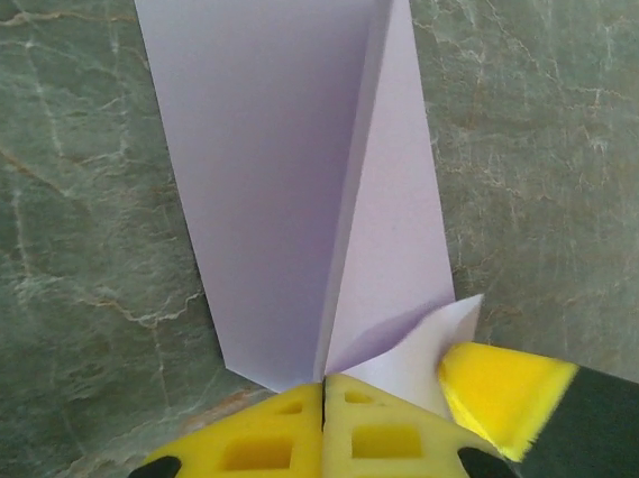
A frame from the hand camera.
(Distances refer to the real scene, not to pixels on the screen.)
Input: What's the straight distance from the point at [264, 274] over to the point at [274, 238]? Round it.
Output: Roughly 1 centimetre
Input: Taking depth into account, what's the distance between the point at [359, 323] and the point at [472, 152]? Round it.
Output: Roughly 10 centimetres
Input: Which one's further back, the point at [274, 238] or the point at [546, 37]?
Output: The point at [546, 37]
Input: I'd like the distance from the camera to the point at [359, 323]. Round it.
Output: Roughly 13 centimetres
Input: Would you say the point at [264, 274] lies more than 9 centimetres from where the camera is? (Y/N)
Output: Y
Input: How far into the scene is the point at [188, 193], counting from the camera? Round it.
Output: Roughly 11 centimetres
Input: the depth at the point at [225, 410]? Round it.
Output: Roughly 12 centimetres
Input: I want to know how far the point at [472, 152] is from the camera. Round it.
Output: Roughly 18 centimetres
